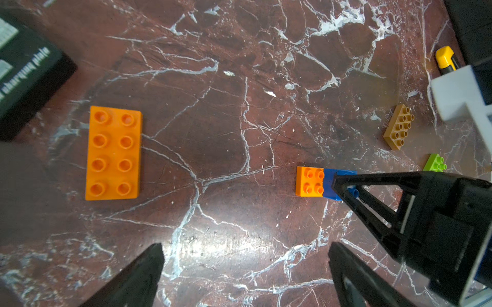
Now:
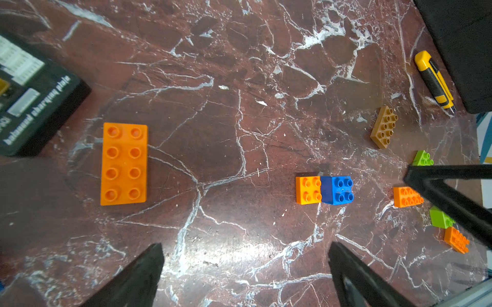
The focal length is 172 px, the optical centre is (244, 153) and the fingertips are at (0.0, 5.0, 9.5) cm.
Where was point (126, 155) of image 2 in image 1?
[116, 145]
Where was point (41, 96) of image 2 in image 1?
[14, 69]
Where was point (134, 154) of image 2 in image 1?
[125, 144]
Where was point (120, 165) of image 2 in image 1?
[108, 156]
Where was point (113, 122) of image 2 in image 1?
[101, 106]
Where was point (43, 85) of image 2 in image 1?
[17, 57]
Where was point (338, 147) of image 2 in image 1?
[349, 146]
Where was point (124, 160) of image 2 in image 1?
[113, 150]
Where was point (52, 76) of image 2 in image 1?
[28, 47]
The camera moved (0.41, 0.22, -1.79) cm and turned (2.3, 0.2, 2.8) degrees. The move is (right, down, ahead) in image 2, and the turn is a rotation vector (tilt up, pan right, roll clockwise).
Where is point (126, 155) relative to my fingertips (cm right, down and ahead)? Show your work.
In image 1: (116, 145)
Lens distortion: small
Without the rotation = (116, 145) rotated by (-2.3, -0.2, -2.8) degrees = (115, 158)
Disparity in x = 115 - 126 = -11 px
Pixels from centre = 115 - 244 = -129 px
Depth = (focal length × move right - pixels from centre × move ahead) / disparity = (172 × 0.41 - (-129) × (-1.79)) / (-11) = (70.52 - 230.91) / (-11) = -160.39 / (-11) = 14.6 cm
Right of the camera = (x - centre x) × depth / focal length = (126 - 244) × 14.6 / 172 = -10.0 cm
Down from the camera = (y - centre y) × depth / focal length = (155 - 153) × 14.6 / 172 = 0.2 cm
Offset = (right, down, depth) - fingertips = (-10.0, 0.2, 14.6) - (0.0, 5.0, 9.5) = (-10.0, -4.8, 5.1) cm
Between the fingers? no
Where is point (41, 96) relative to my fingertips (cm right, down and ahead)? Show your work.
In image 1: (14, 69)
Lens distortion: small
Without the rotation = (14, 69) rotated by (-2.3, -0.2, -2.8) degrees = (13, 88)
Disparity in x = 13 - 41 = -28 px
Pixels from centre = 13 - 244 = -231 px
Depth = (focal length × move right - pixels from centre × move ahead) / disparity = (172 × 0.41 - (-231) × (-1.79)) / (-28) = (70.52 - 413.49) / (-28) = -342.97 / (-28) = 12.2 cm
Right of the camera ≈ -14.5 cm
Down from the camera ≈ -3.8 cm
Offset = (right, down, depth) - fingertips = (-14.5, -3.8, 12.2) - (0.0, 5.0, 9.5) = (-14.5, -8.8, 2.7) cm
Between the fingers? no
